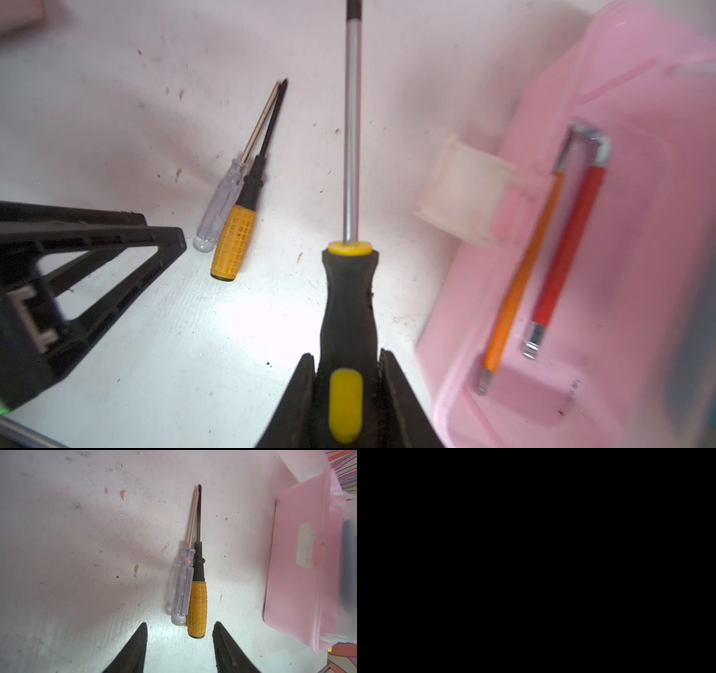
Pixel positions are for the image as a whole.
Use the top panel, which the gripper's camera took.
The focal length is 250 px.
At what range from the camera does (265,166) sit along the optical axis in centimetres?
21.6

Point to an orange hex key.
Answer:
(523, 271)

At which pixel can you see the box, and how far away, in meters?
(620, 97), 0.190 meters

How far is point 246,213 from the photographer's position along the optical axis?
0.20 meters

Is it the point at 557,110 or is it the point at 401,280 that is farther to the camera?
the point at 401,280

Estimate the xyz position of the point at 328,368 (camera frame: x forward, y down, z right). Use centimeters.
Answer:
(7.7, 4.2, -0.4)

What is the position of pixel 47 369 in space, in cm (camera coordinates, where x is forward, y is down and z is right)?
(10.4, 5.7, -12.4)

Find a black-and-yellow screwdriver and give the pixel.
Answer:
(348,303)

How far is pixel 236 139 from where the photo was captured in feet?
0.71

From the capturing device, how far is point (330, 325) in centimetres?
8.2

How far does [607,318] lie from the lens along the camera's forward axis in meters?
0.21

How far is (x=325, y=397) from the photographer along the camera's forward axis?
73 millimetres

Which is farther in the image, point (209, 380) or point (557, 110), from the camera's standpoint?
point (209, 380)

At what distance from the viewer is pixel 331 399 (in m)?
0.07

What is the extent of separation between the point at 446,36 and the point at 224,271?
10.31 inches

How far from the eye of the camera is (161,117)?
0.712ft

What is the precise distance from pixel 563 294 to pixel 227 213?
290 millimetres

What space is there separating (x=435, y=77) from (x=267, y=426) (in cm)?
24.8

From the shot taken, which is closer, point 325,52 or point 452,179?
point 452,179

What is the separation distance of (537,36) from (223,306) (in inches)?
13.75
